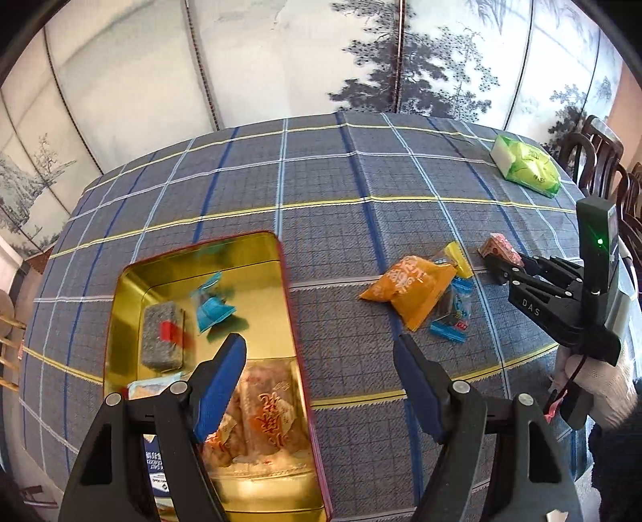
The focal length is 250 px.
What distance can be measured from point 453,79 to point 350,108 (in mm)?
327

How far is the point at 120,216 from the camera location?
32.0 centimetres

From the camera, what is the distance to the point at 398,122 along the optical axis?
0.415 metres

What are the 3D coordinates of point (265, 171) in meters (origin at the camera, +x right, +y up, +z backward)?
(-0.079, 0.150, -0.337)

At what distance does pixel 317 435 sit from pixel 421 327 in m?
0.129

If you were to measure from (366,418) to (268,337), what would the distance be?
108 mm

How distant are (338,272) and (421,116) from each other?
45.6 centimetres

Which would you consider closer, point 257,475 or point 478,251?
point 257,475

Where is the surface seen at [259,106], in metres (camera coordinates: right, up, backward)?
(-0.160, 0.445, -0.537)

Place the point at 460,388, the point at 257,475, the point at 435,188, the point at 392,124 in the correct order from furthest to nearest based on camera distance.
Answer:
the point at 392,124, the point at 435,188, the point at 257,475, the point at 460,388

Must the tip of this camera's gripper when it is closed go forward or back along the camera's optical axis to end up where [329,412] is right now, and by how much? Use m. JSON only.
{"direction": "forward", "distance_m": 0.042}

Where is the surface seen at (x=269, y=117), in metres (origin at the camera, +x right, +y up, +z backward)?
(-0.137, 0.426, -0.572)

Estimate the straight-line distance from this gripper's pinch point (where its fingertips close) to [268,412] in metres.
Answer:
0.077

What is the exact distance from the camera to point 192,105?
495 mm

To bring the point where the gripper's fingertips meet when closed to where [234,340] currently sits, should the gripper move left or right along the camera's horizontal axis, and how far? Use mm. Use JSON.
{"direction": "left", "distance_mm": 37}

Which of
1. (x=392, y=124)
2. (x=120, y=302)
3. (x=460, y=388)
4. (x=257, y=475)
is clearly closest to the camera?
(x=460, y=388)

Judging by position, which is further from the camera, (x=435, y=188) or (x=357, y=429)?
(x=435, y=188)

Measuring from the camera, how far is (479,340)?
0.633ft

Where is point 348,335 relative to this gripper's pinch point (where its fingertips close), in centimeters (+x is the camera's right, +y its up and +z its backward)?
(2.5, -1.9, -7.6)

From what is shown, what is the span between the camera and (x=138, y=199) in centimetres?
33.9

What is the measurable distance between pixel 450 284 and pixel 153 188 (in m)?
0.469

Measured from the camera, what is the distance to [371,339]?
203 millimetres

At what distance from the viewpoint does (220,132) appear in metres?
0.435

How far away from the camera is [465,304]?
19.5cm

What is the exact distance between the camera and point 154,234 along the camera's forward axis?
286 mm

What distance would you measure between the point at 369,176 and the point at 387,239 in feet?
0.367

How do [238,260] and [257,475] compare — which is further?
[238,260]
